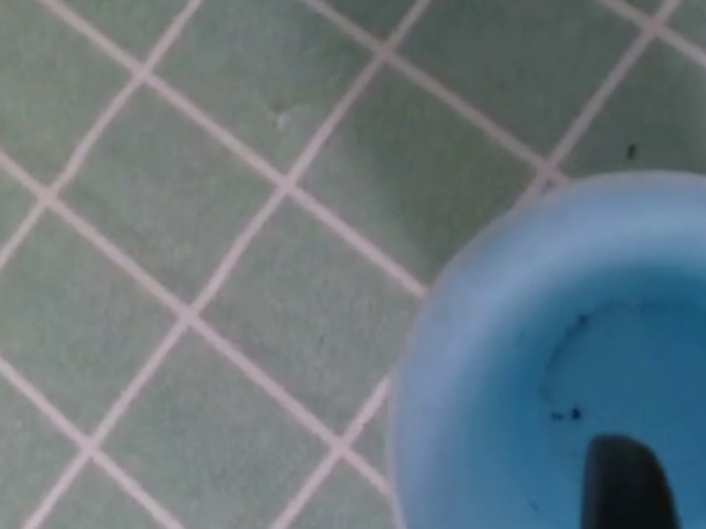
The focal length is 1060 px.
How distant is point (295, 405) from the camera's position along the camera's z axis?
268 mm

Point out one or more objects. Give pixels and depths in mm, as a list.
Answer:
- cup (677, 384): 233 mm

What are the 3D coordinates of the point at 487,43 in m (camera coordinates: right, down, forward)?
(0.034, -0.056, 0.265)

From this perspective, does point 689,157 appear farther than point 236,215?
No

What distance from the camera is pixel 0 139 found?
296 millimetres

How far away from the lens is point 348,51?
0.899 feet

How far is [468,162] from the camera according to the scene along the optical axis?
0.26 metres

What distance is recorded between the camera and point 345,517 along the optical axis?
262 millimetres

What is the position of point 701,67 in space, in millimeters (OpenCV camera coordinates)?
(84, -48, 252)

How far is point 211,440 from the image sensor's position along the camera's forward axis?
27.3 cm

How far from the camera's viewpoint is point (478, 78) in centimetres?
26.5

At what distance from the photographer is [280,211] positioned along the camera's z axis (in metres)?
0.27

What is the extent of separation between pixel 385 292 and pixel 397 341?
13 mm

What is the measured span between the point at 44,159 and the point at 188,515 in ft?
0.34

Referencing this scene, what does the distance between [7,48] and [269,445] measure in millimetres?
132

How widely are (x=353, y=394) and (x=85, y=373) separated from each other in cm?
7.2
